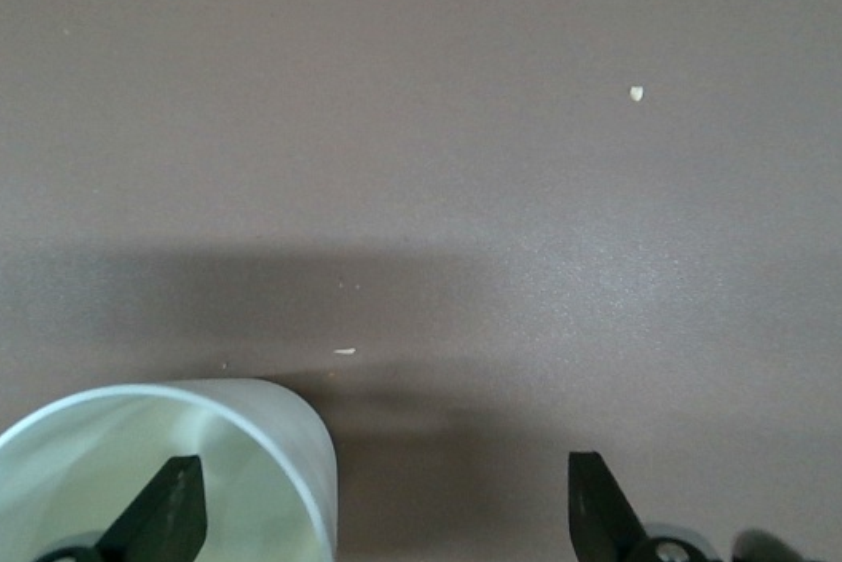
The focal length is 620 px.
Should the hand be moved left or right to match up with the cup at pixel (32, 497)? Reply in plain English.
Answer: The cup at pixel (32, 497)? left.
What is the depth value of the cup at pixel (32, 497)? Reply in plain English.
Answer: 13.8 cm, roughly.
